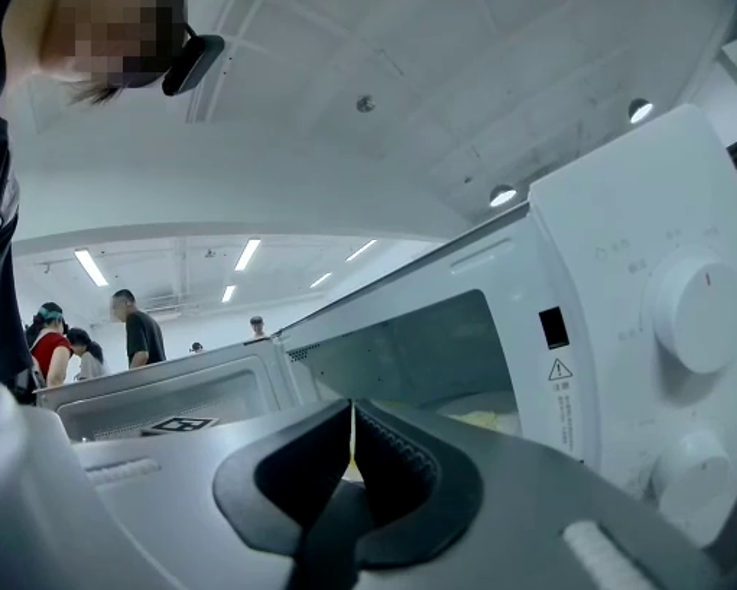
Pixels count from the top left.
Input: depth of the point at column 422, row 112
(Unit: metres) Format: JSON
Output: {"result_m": 2.61}
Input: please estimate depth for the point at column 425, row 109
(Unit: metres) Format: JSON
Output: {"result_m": 2.56}
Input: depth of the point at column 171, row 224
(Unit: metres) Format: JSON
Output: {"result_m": 1.31}
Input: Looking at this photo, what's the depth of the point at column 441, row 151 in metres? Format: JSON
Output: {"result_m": 3.42}
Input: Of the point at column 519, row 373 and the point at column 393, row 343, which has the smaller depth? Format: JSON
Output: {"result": "point at column 519, row 373"}
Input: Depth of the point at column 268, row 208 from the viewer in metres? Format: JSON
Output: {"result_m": 1.95}
